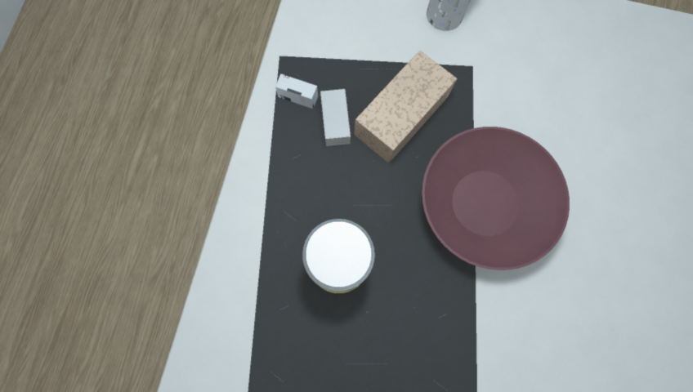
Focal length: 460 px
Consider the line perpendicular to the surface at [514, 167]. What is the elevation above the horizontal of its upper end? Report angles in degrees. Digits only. 51
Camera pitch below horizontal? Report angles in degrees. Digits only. 77
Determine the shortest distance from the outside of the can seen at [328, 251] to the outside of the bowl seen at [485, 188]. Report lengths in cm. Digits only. 7.7
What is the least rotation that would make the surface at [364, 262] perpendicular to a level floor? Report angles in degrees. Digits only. 90
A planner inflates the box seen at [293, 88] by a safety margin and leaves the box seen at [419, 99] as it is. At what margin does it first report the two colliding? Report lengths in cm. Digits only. 6.7
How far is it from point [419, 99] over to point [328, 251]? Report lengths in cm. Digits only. 23.1
